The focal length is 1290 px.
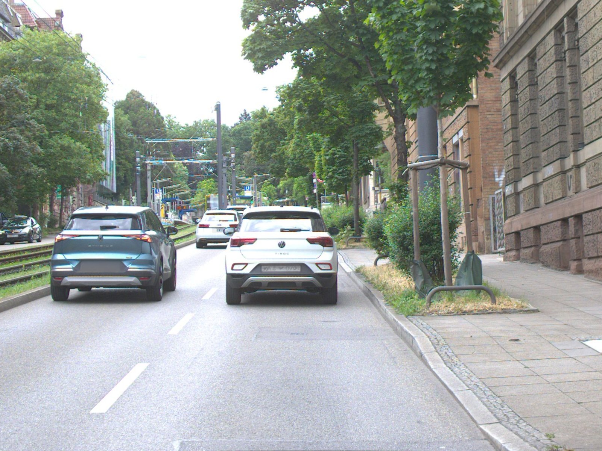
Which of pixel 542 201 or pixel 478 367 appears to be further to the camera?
pixel 542 201

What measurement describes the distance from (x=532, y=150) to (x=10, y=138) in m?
45.9

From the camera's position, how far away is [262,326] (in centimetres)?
1660

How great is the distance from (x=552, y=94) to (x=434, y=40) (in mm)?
9214

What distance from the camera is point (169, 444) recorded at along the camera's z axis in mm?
8382

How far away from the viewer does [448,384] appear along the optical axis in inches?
441

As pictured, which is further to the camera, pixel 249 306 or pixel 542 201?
pixel 542 201

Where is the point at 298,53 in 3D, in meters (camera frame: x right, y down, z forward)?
(-0.06, -3.52, 26.44)

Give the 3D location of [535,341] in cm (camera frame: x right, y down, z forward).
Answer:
(240, 118, 1321)

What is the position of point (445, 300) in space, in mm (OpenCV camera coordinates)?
(1929, 992, 17230)

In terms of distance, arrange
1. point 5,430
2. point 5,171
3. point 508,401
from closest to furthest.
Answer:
point 5,430 < point 508,401 < point 5,171

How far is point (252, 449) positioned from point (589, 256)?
15520mm

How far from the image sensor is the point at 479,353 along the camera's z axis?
12667mm

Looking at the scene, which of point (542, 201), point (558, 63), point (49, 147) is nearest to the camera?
point (558, 63)

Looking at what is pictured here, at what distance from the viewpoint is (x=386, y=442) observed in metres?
8.58

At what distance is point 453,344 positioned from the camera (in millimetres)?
13138

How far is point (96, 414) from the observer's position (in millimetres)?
9460

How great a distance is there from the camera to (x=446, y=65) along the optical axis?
17238mm

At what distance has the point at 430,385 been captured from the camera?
11220mm

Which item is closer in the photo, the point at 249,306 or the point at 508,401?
the point at 508,401

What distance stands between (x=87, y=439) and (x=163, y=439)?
505mm

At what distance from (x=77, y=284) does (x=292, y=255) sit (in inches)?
134

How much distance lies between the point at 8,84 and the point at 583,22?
2253 inches
